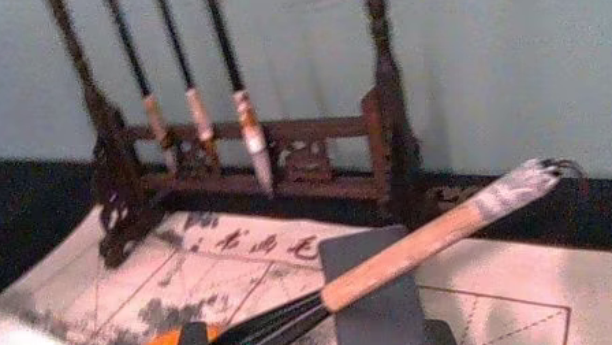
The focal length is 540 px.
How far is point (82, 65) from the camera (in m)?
0.43
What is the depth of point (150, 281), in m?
0.43
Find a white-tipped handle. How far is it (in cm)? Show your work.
Position in the image: (529, 181)
Edge pixels: (322, 298), (555, 167)
Apparent size = sqrt((555 - 322)^2 + (298 - 167)^2) = 267 px
Actual size: about 11.6 cm
Distance = focal length * actual size / apparent size = 540 * 11.6 / 267 = 23.5 cm
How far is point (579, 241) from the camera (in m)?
0.35
